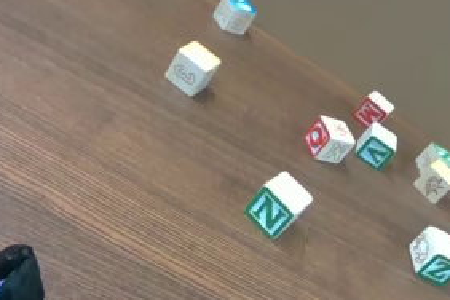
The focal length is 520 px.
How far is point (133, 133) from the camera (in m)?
0.358
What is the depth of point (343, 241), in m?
0.399
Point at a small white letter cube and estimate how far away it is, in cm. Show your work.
Pixel: (193, 64)
Opposite edges: (178, 87), (207, 49)
Span in pixels = √((207 − 178)² + (87 − 49)²) = 48 px
Real span ≈ 4.0 cm
Depth = focal length × real span / span in pixels = 520 × 4.0 / 48 = 43.3 cm
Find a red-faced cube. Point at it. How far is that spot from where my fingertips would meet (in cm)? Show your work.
Where the fingertips would meet: at (292, 272), depth ≈ 9.5 cm
Red-faced cube: at (329, 136), depth ≈ 45.7 cm
Ahead = object depth − fingertip depth = 45.7 − 9.5 = 36.2 cm
Right of the fingertips ≈ 2.9 cm
Down from the fingertips ≈ 0.8 cm
Total distance = √(ahead² + right² + down²) = √(36.2² + 2.9² + 0.8²) = 36.3 cm
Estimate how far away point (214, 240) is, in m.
0.326
